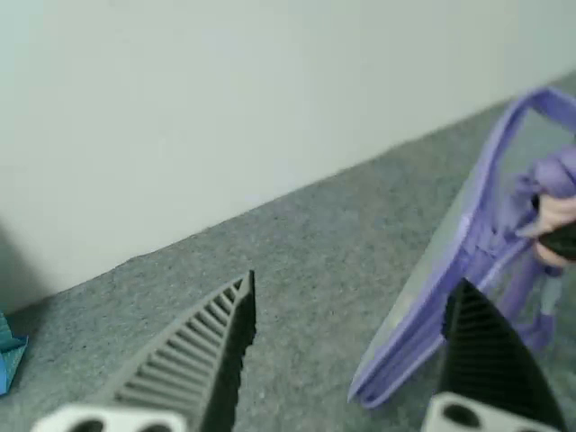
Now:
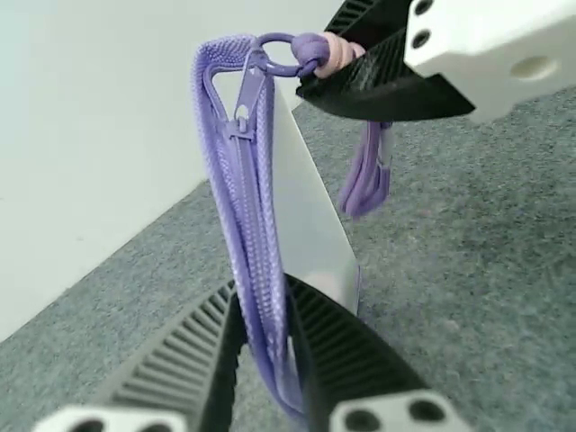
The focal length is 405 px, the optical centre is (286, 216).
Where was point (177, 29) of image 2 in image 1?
[367, 24]
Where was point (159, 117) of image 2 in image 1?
[325, 101]
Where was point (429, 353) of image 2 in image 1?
hidden
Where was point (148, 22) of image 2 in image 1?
[343, 13]
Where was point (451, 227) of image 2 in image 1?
out of view
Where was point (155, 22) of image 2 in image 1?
[350, 14]
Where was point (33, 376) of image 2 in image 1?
[168, 288]
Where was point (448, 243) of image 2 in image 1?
out of view
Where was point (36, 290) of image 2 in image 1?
[185, 220]
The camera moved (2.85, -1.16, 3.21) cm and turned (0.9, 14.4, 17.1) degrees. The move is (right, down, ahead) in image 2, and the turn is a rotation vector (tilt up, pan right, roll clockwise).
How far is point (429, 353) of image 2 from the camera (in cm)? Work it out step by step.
In image 1: hidden, so can't triangulate
Depth ≈ 27.7 cm
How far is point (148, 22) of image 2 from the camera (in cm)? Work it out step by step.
In image 1: (343, 13)
Lens distortion: small
Without the rotation = (343, 13) rotated by (-0.9, -14.4, -17.1) degrees = (180, 25)
Parallax in x = 180 − 148 = 32 px
Pixels from centre = 180 − 286 = -106 px
Depth = (focal length × move right − pixels from centre × move ahead) ÷ parallax = (405 × 2.85 − (-106) × 3.21) ÷ 32 = (1154.25 − (-340.26)) ÷ 32 = 1494.51 ÷ 32 = 46.7 cm
